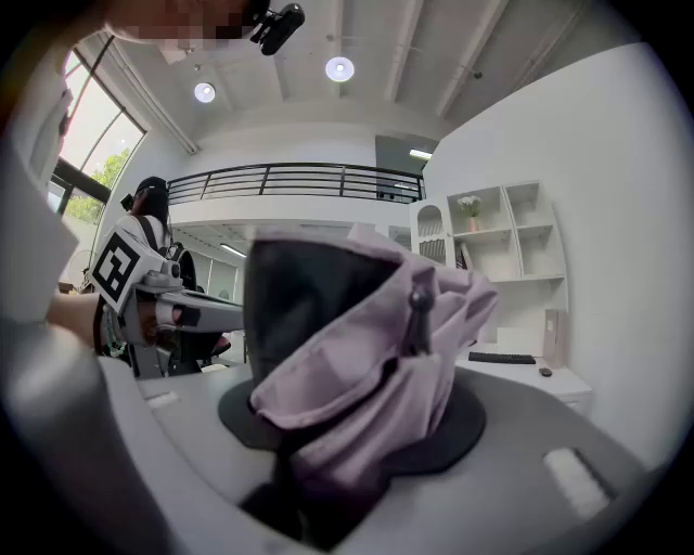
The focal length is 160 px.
Question: How far away from the viewer does the spot at pixel (242, 138) sit? (Unit: m)
Answer: 2.87

Question: What depth would a depth sensor at the camera report for the spot at pixel (282, 155)? (Unit: m)
Answer: 2.87

Question: Quick one: depth of the spot at pixel (438, 233)? (Unit: m)
Answer: 1.05

Question: Which is closer to the camera if you compare the spot at pixel (445, 199) and the spot at pixel (297, 141)?
Answer: spot at pixel (445, 199)

Question: Checking: how far is the spot at pixel (297, 141) from the spot at pixel (438, 233)? (Unit: m)
Answer: 3.68

Question: Work out how far the spot at pixel (257, 194) is from the spot at pixel (282, 155). (Unit: m)
Answer: 1.09

